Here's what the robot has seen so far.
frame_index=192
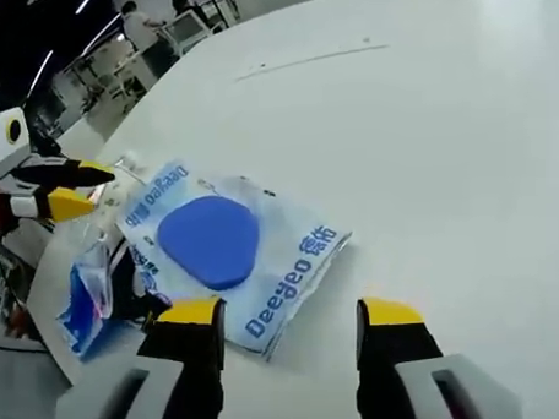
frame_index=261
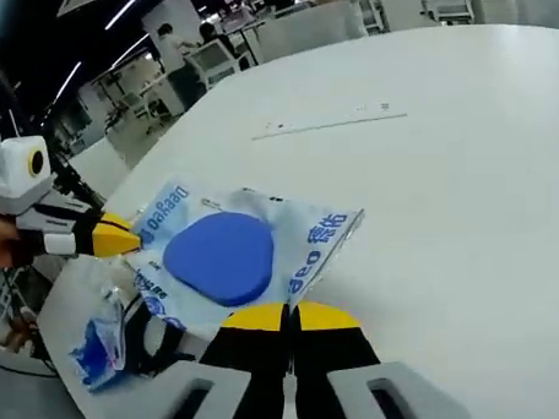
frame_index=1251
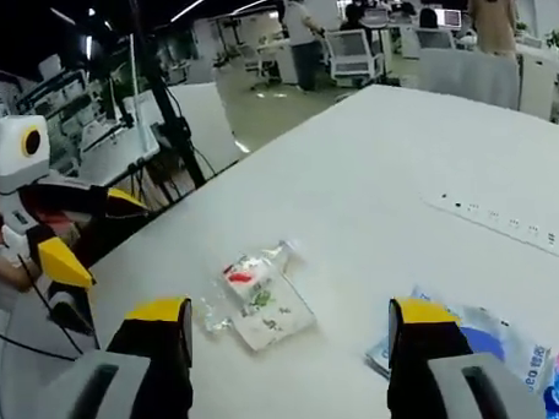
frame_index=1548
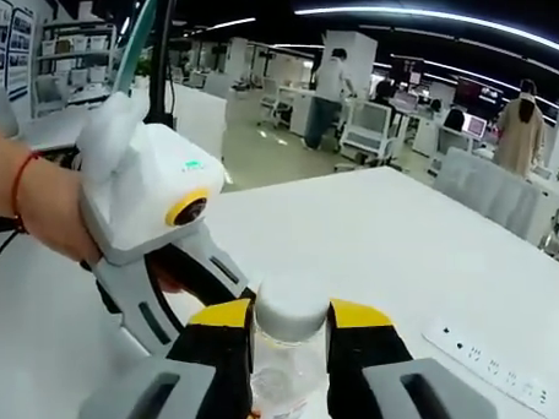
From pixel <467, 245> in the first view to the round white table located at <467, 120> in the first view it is 5.3 in.
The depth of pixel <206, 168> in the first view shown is 12.2 in.
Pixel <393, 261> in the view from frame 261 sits 8.6 in from the camera.
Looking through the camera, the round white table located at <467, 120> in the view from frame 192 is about 7.6 in away.
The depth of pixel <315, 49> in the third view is 120.3 in.
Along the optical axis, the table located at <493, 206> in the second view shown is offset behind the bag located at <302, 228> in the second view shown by 1.4 in.
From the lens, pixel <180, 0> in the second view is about 150.9 in away.
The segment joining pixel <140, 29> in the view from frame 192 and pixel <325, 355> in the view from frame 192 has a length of 157.2 in.
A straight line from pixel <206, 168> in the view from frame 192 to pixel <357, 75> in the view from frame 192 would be 9.2 in long.
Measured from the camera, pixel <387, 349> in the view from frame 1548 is 2.6 in away.
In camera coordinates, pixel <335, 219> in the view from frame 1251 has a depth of 16.9 in.
